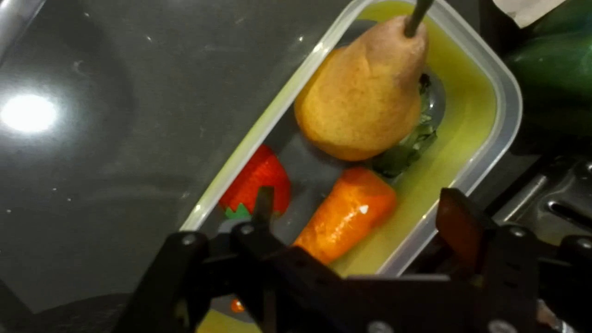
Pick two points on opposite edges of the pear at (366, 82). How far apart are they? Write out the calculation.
Real span ≈ 5.8 cm
Opposite edges: (344, 47), (401, 139)
Span in pixels = sqrt((401 - 344)^2 + (139 - 47)^2) = 108 px
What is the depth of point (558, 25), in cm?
18.1
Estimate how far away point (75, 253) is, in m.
0.232
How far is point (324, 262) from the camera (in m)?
0.222
